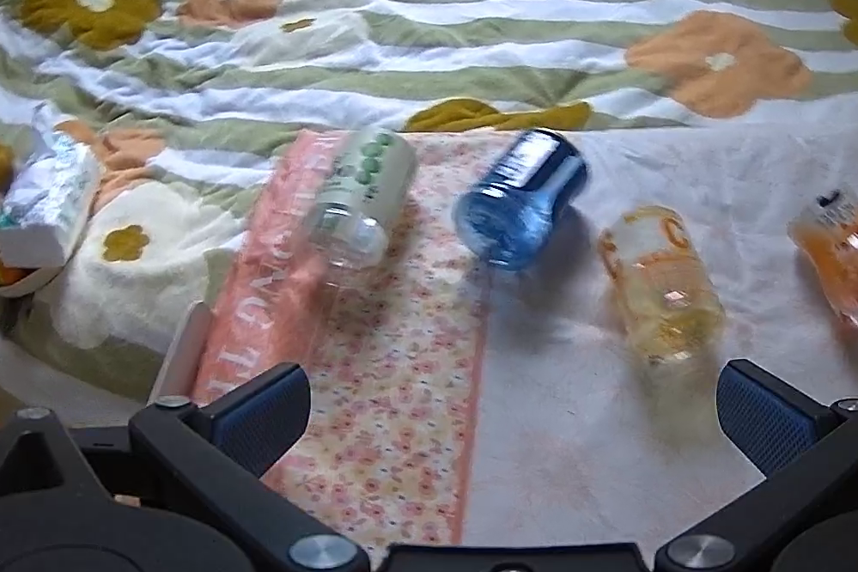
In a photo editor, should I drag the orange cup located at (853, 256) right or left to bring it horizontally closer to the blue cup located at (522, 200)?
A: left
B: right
A: left

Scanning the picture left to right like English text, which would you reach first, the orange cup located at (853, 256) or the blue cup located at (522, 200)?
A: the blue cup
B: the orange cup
A: the blue cup

